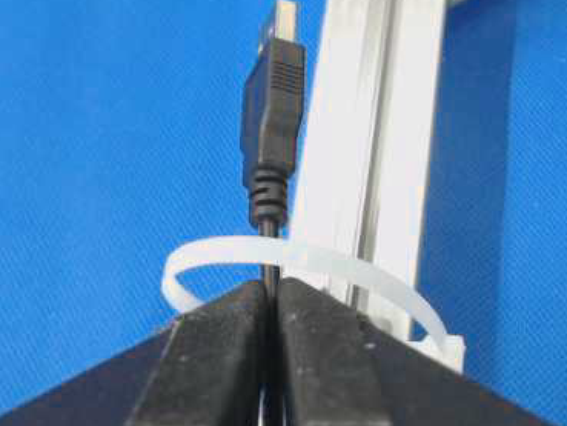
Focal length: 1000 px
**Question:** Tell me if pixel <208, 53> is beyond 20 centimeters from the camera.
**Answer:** yes

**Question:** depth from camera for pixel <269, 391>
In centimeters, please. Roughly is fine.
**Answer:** Maybe 14 centimeters.

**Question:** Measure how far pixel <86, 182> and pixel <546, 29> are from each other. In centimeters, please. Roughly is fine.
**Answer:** Somewhere around 13 centimeters.

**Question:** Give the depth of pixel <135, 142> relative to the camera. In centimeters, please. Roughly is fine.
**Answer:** 26 centimeters.

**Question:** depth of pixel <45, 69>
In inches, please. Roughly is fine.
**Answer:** Close to 11 inches.

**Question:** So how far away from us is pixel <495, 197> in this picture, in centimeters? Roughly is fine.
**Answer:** Somewhere near 26 centimeters.

